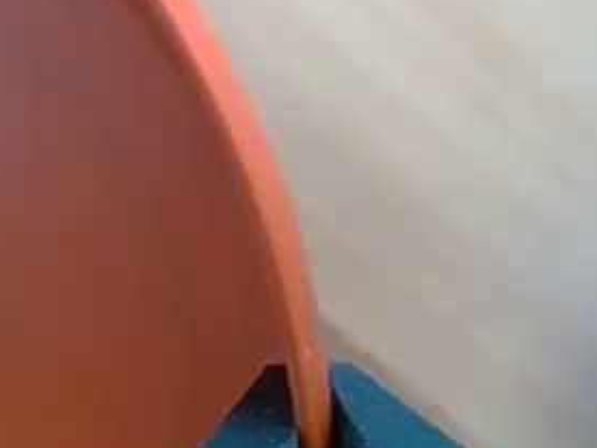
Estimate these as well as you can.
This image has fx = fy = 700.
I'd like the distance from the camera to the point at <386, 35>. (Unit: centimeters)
about 21.0 centimeters
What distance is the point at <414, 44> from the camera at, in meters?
about 0.210 meters
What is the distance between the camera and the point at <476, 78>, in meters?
about 0.210 meters
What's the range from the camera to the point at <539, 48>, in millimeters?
about 211 millimeters
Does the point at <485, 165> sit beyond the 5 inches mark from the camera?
yes
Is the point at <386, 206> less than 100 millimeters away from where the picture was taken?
no
